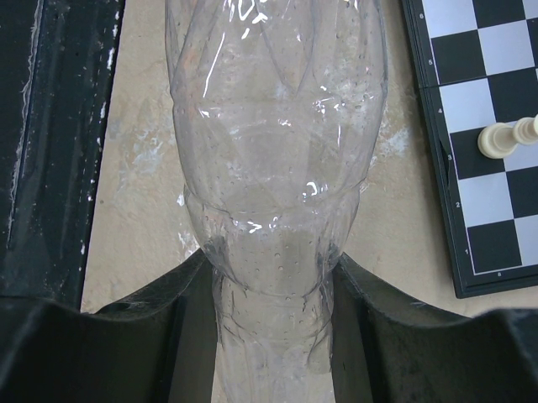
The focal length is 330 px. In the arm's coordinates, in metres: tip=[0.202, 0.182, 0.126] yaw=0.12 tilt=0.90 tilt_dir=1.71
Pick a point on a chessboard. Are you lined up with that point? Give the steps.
Chessboard: pixel (473, 46)
Going straight down, the gripper lands at: (276, 232)
Offset right in the picture ≈ 0.146 m
Offset up in the picture ≈ 0.141 m
Picture right, in the arm's axes = (cos(yaw), sin(yaw)) = (cos(0.12), sin(0.12)) = (0.993, 0.120)
Picture up, in the arm's axes = (-sin(yaw), cos(yaw)) = (-0.120, 0.993)
Move = offset right × picture right + offset up × picture up = 0.146 × (0.993, 0.120) + 0.141 × (-0.120, 0.993) = (0.128, 0.158) m
Target = tip + move = (0.202, 0.182) + (0.128, 0.158) = (0.330, 0.340) m
Length of the move = √(0.128² + 0.158²) = 0.203 m
Lined up (within 0.02 m)? 0.203 ≥ 0.02, so no
